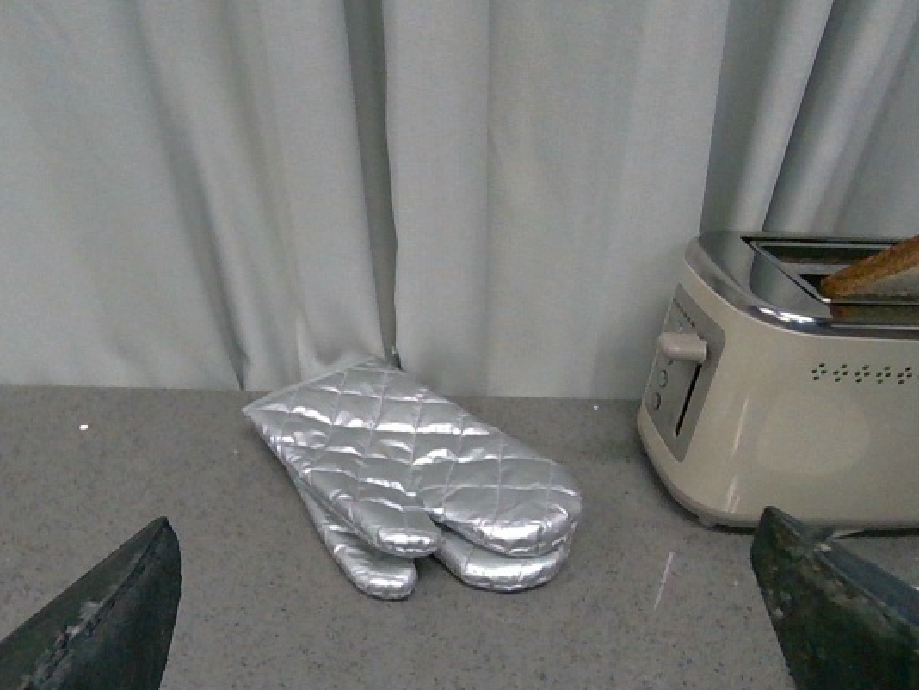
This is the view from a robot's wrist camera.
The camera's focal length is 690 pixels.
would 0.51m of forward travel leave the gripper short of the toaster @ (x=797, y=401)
No
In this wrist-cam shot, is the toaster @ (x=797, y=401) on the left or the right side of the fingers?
right
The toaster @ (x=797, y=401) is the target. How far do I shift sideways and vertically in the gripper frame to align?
Right: 0.255m / down: 0.153m
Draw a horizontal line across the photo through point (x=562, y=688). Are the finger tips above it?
Yes
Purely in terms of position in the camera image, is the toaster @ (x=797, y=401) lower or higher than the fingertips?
Higher
